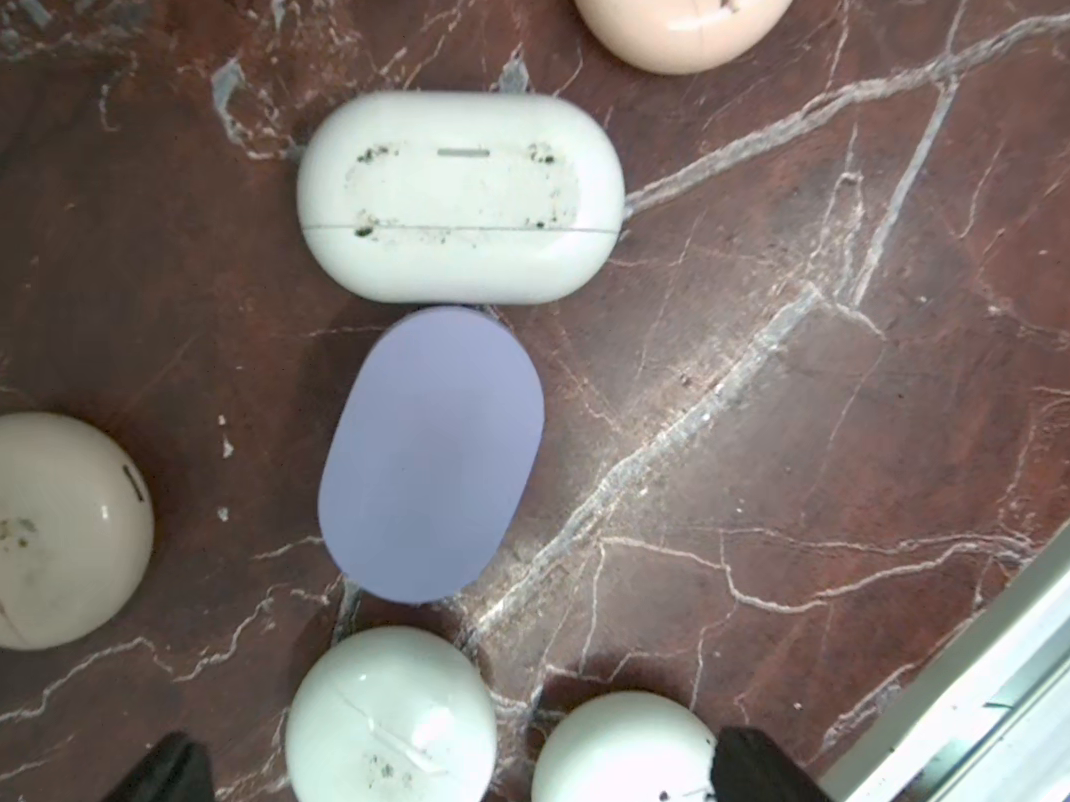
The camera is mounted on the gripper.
End to end, the white oblong case spans about 66 millimeters.
The range from the camera to the white oblong case is 131 millimeters.
